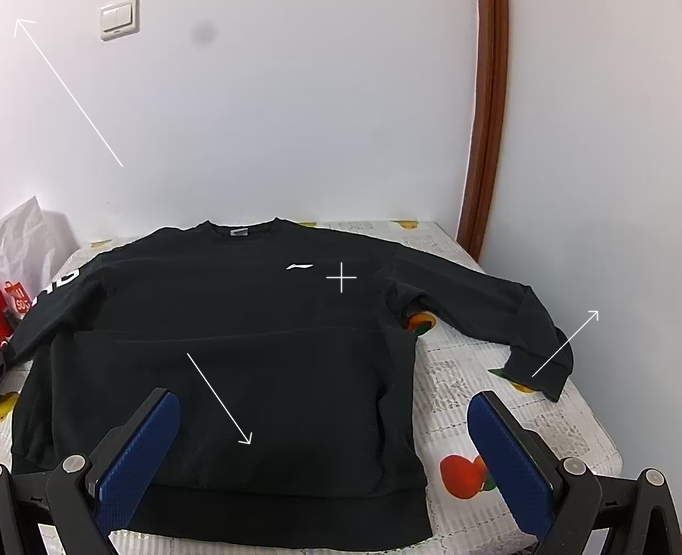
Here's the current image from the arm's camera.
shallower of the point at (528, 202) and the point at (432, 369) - the point at (432, 369)
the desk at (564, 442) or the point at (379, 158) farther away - the point at (379, 158)
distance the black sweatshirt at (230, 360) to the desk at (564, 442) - 42.9 cm
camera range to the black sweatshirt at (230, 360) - 38.7 cm
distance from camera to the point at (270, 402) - 34.9 cm
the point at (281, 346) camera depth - 41.4 cm
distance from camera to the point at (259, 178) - 70.1 cm
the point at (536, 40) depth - 47.6 cm
